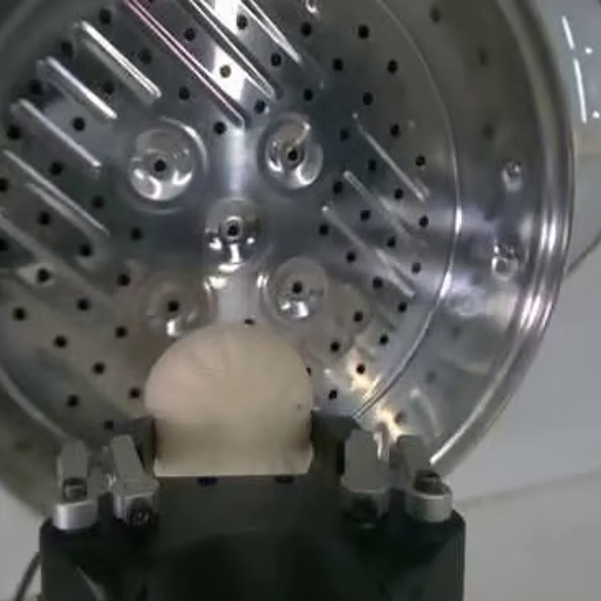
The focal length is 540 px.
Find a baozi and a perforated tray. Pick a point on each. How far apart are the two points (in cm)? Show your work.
Baozi: pixel (227, 399), depth ≈ 22.6 cm
Perforated tray: pixel (235, 214), depth ≈ 29.0 cm
Offset in the image plane ≈ 8.9 cm
Depth offset = 29.0 − 22.6 = 6.4 cm
Total distance = √(offset in the image plane² + depth offset²) = √(8.9² + 6.4²) = 11.0 cm
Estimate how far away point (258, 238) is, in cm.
29.7
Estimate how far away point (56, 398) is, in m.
0.28
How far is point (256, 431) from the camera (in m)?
0.22
